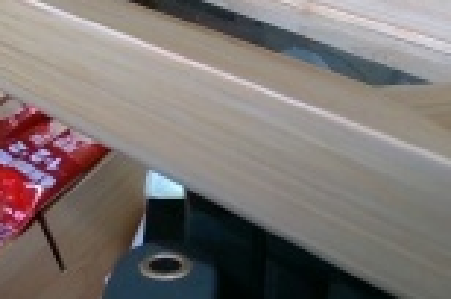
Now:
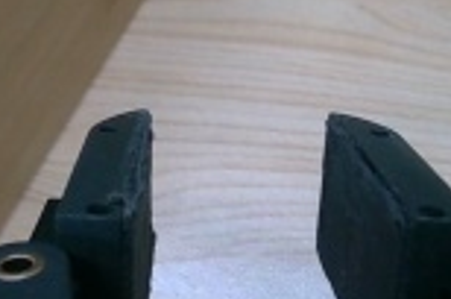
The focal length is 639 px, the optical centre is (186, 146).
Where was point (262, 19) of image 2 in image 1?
out of view
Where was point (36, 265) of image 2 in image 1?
on the gripper
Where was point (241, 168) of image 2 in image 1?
out of view
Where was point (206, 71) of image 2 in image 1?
out of view
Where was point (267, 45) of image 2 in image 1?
out of view
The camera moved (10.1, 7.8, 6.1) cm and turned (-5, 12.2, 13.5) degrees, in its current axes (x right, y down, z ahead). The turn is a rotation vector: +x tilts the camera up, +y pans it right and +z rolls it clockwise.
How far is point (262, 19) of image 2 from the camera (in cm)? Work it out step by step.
Same point in image 1: out of view, so can't triangulate
Depth by eye ≈ 20.7 cm
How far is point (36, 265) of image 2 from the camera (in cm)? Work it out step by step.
Same point in image 1: it moves with the camera, so can't triangulate
Depth by eye ≈ 7.1 cm
